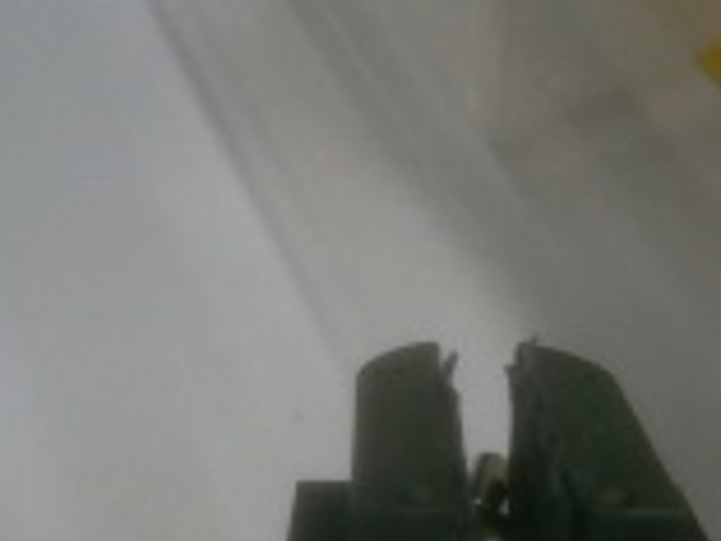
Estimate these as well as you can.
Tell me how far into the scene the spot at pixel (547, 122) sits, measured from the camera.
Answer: Looks like 10.1 inches.
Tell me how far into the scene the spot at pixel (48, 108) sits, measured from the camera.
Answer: Looks like 10.4 inches.
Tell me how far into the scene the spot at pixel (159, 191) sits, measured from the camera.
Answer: Looks like 9.9 inches.
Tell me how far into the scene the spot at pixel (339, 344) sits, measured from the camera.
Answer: Looks like 9.0 inches.
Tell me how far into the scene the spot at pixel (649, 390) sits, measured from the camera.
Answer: Looks like 8.7 inches.
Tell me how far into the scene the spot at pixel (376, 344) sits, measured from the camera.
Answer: Looks like 9.0 inches.
